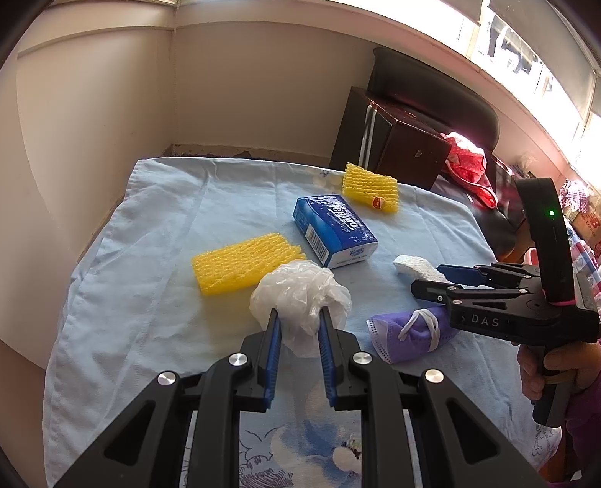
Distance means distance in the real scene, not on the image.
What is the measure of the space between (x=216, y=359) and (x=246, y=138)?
4.277ft

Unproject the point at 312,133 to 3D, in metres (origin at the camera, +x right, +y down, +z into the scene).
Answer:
(0.065, -0.614, 1.205)

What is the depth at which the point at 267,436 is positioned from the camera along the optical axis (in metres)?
0.11

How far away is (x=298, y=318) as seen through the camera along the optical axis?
0.11 m

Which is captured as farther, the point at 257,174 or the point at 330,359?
the point at 257,174

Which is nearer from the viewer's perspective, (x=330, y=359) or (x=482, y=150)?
(x=330, y=359)

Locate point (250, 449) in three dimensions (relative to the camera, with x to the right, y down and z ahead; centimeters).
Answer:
(-3.0, 12.1, 9.8)

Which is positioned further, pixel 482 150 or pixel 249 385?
pixel 482 150

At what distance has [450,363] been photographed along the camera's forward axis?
0.16 metres

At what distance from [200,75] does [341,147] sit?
822 mm

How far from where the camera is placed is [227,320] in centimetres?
15.8

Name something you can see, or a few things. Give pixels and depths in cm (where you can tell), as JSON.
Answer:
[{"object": "yellow foam net", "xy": [241, 260]}, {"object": "crumpled plastic bag", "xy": [301, 299], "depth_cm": 11.8}, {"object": "blue cloth", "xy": [149, 245], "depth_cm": 18.8}]

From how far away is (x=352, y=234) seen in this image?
8.10 inches

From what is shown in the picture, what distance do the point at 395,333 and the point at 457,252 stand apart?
0.20 m

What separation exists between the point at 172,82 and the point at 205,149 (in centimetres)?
47.5

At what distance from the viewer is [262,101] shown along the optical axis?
3.449 feet

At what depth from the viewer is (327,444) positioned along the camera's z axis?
107 millimetres

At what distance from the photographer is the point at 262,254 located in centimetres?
18.0
